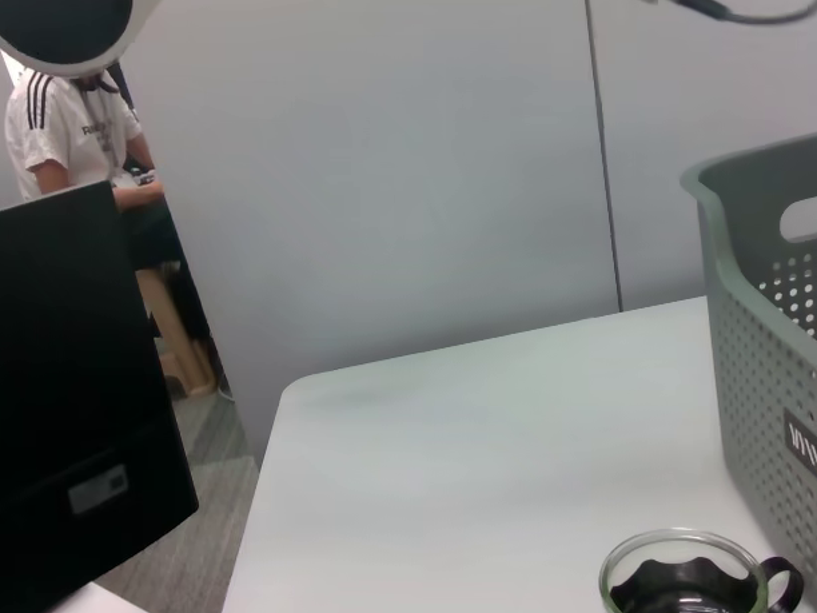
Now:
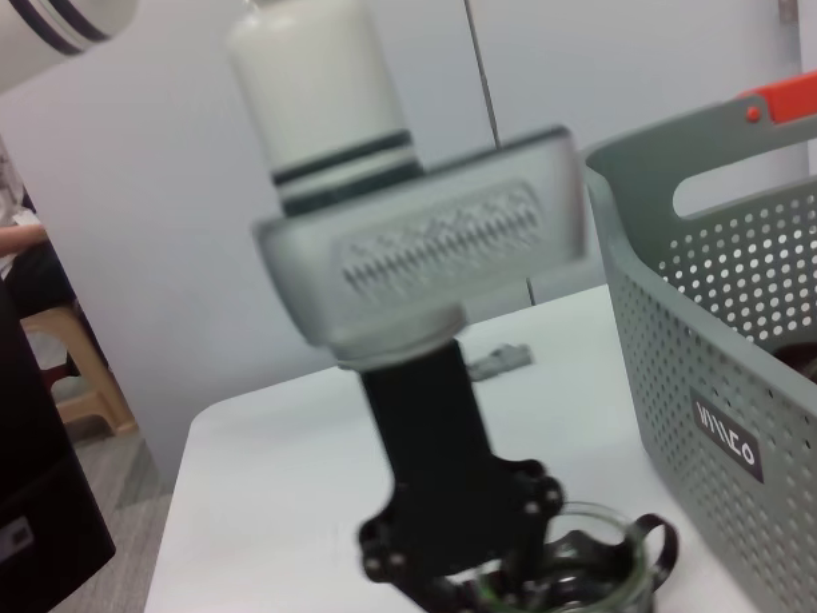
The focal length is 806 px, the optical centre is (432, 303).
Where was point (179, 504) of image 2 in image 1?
[268, 466]
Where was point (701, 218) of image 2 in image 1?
[806, 242]
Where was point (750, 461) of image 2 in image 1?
out of view
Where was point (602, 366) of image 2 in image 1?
[687, 379]
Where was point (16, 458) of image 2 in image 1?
[122, 408]
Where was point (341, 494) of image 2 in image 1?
[421, 475]
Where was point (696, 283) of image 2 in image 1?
[794, 307]
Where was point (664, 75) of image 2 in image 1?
[776, 95]
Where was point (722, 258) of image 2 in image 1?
out of view
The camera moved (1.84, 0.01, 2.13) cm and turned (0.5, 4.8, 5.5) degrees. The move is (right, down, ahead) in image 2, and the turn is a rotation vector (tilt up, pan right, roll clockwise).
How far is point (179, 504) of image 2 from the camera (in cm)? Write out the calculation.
Match in image 1: (268, 466)
Lens distortion: small
Without the rotation = (268, 466) rotated by (-0.5, -4.8, -5.5) degrees = (213, 495)
Shift in x = 213 - 179 = 34 px
Pixels from centre = 213 - 432 = -219 px
Depth = (focal length * move right - pixels from centre * move ahead) / shift = (806 * 1.84 - (-219) * 2.13) / 34 = (1483.04 - (-466.47)) / 34 = 1949.51 / 34 = 57.3 cm
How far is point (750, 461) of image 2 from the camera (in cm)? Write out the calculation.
Match in image 1: out of view, so can't triangulate
Estimated depth ~ 32.3 cm
